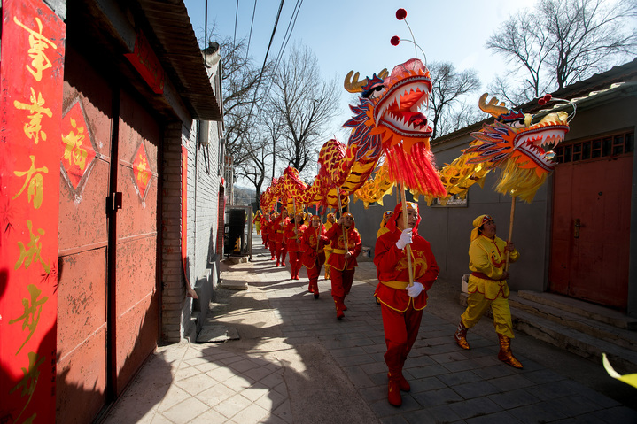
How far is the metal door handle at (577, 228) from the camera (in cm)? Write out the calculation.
Endpoints: (578, 218), (575, 238)
True size ~ 32.9 cm
Apparent size = sqrt((578 - 575)**2 + (238 - 218)**2) = 20 px
Focal length ~ 320 px
Depth = focal length * true size / apparent size = 320 * 32.9 / 20 = 526.4 cm
